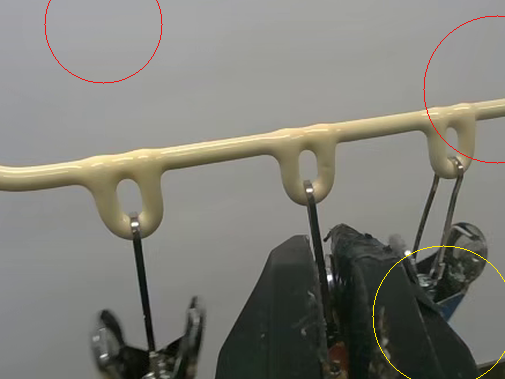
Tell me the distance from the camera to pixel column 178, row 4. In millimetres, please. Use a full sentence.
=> The z-distance from the camera to pixel column 178, row 4 is 595 millimetres.
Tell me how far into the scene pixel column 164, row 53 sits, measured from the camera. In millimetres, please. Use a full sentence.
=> In camera coordinates, pixel column 164, row 53 has a depth of 614 millimetres.
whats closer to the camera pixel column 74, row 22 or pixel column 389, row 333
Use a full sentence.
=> Of the two, pixel column 74, row 22 and pixel column 389, row 333, the one nearest the camera is pixel column 389, row 333.
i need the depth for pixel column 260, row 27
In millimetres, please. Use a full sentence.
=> The estimated depth of pixel column 260, row 27 from the camera is 625 millimetres.
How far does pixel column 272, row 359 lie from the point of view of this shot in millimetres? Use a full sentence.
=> The depth at pixel column 272, row 359 is 62 millimetres.
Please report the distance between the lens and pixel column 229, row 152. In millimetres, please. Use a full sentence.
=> The distance between the camera and pixel column 229, row 152 comes out to 121 millimetres.
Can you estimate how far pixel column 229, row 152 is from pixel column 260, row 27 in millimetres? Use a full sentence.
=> The real-world distance between pixel column 260, row 27 and pixel column 229, row 152 is approximately 545 millimetres.
